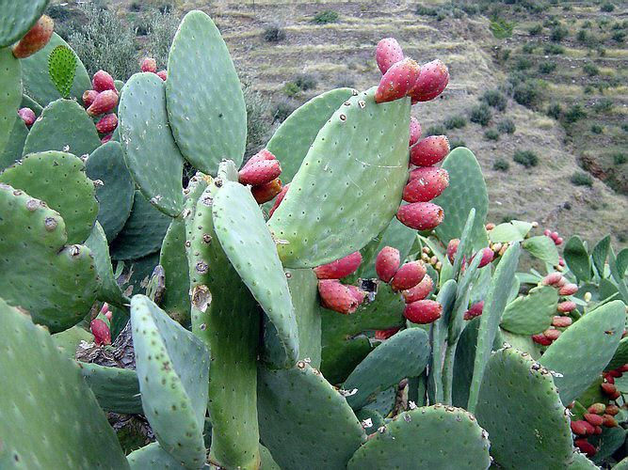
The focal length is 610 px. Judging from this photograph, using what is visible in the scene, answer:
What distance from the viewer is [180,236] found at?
1055mm

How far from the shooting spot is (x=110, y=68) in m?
7.65

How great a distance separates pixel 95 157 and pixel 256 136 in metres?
6.20

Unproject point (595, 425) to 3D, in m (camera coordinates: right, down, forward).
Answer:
(0.84, 0.57, 1.83)

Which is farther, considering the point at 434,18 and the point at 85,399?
the point at 434,18

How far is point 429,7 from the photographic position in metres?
18.9

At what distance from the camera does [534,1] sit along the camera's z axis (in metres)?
19.5

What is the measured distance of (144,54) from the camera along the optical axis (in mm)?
9680

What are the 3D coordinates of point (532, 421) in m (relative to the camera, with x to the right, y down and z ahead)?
(0.36, 0.30, 1.00)

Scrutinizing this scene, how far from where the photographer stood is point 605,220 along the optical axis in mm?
10148

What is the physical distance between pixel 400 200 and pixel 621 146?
13.6 metres

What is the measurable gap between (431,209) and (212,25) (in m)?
0.65

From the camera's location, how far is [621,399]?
2.32 m

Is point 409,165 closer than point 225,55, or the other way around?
point 409,165

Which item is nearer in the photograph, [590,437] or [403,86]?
[403,86]

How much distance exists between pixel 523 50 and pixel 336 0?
20.1 feet

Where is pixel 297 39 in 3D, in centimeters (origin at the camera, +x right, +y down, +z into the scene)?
(-46, -538, 1677)

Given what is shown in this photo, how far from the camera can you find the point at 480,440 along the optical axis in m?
0.84

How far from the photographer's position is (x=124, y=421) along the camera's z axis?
1.16 metres

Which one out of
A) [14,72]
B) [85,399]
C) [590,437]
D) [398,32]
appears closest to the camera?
[85,399]

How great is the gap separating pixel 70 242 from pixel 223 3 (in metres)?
18.8

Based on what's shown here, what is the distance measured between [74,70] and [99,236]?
733 mm

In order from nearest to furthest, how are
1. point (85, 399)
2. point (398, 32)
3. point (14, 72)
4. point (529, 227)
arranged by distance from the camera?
point (85, 399), point (14, 72), point (529, 227), point (398, 32)
